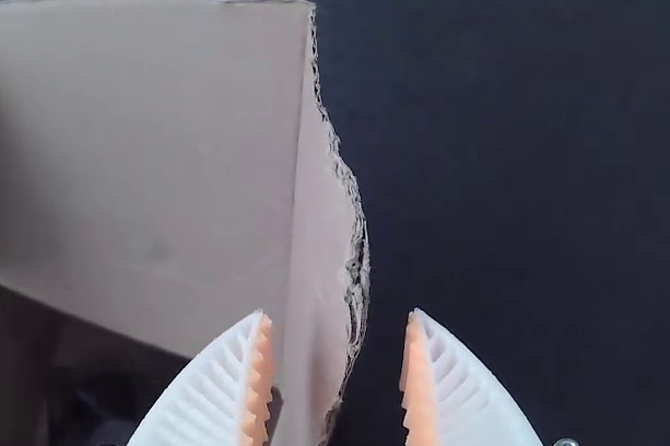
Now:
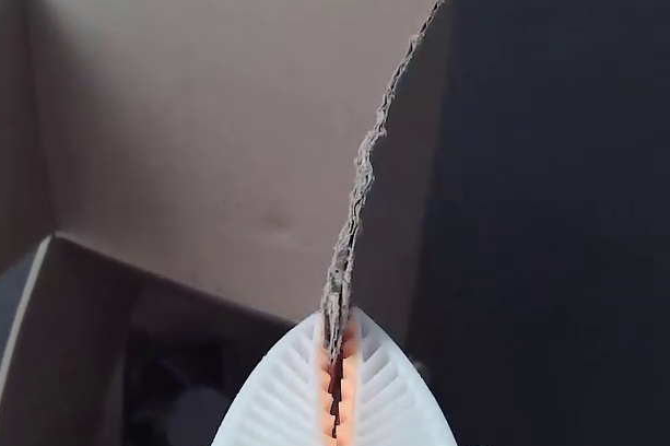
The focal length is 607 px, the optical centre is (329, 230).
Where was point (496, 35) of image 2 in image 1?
[399, 63]
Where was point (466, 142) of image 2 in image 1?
[366, 173]
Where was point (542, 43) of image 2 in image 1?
[447, 67]
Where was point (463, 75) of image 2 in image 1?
[365, 106]
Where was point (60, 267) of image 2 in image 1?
out of view
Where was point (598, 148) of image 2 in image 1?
[504, 169]
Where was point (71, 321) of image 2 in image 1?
out of view
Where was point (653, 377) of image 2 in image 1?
[573, 398]
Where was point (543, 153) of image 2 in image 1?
[446, 179]
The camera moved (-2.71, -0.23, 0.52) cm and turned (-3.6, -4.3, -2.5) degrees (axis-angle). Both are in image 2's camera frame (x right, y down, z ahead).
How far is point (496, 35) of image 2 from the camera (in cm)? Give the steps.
Match in image 1: (399, 63)
Lens distortion: too large to triangulate
Estimated depth ≈ 32.9 cm
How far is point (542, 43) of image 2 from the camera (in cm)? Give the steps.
Match in image 1: (447, 67)
Lens distortion: too large to triangulate
Estimated depth ≈ 32.1 cm
